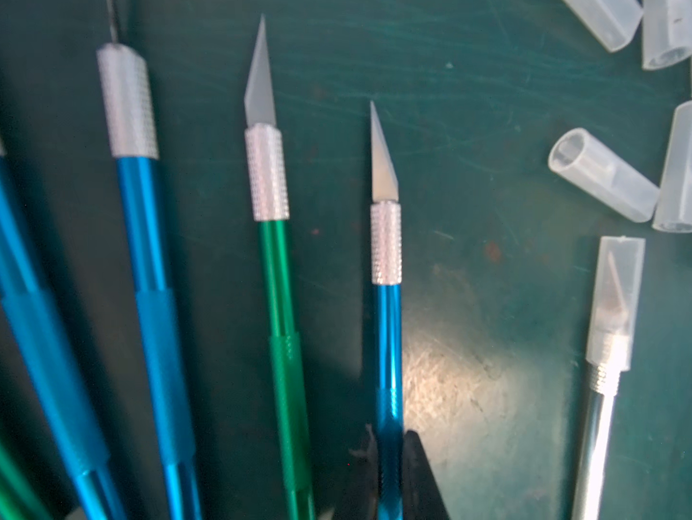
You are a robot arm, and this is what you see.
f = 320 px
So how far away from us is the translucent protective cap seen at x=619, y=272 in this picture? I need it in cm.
10.5 centimeters

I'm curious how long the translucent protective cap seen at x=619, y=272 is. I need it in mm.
41 millimeters

